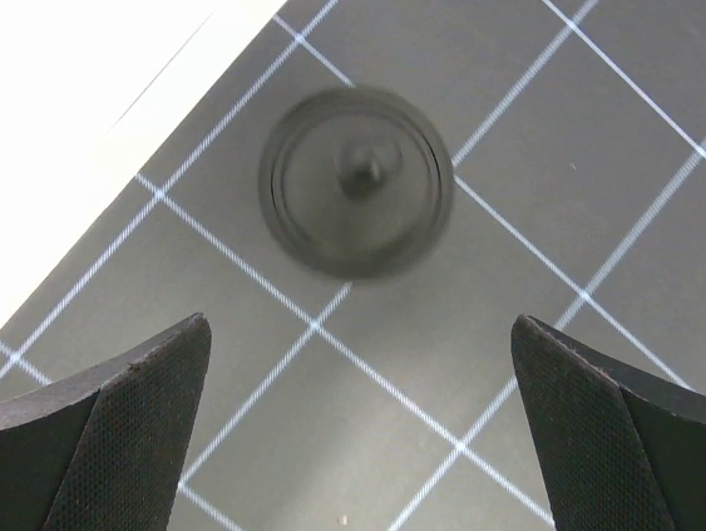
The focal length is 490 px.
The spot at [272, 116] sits 26 centimetres from the camera.
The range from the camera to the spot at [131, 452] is 10 centimetres.
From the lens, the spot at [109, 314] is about 25 centimetres away.
